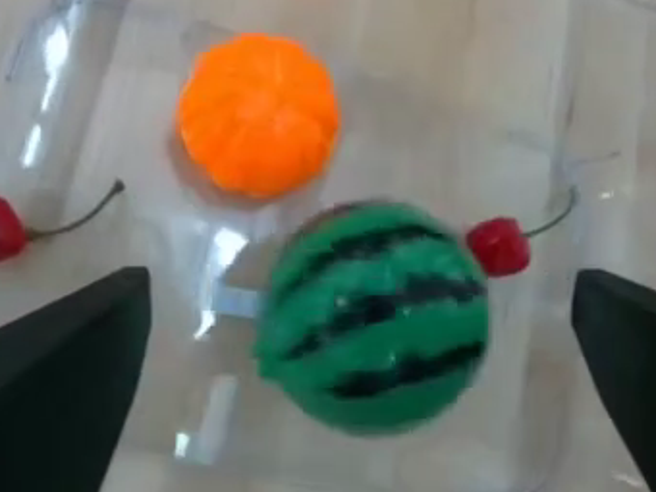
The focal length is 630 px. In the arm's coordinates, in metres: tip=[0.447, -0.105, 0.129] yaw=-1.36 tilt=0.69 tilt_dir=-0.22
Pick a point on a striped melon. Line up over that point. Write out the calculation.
Striped melon: at (375, 311)
Where the gripper would land: (256, 325)
Gap right in the picture ≈ 0.024 m
Gap up in the picture ≈ 0.002 m
Picture right, in the arm's axes = (cos(yaw), sin(yaw)) = (cos(-1.36), sin(-1.36)) = (0.209, -0.978)
Picture up, in the arm's axes = (-sin(yaw), cos(yaw)) = (0.978, 0.209)
Move = gap right × picture right + gap up × picture up = 0.024 × (0.209, -0.978) + 0.002 × (0.978, 0.209) = (0.007, -0.023) m
Target = tip + move = (0.447, -0.105) + (0.007, -0.023) = (0.454, -0.128) m
Length of the move = √(0.007² + (-0.023)²) = 0.024 m
Lined up before moving (within 0.02 m)? 0.024 ≥ 0.02, so no
